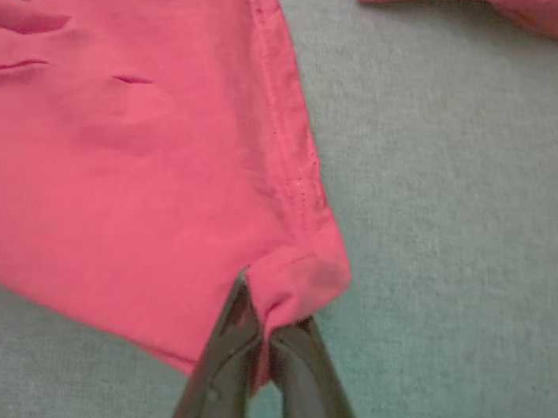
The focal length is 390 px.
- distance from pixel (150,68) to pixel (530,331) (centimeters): 20.2
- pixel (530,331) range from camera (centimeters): 16.0
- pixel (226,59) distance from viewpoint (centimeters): 18.8
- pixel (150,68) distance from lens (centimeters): 18.3
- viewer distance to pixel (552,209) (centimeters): 18.3
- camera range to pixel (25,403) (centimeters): 13.2
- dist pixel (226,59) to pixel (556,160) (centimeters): 16.6
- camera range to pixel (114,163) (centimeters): 16.0
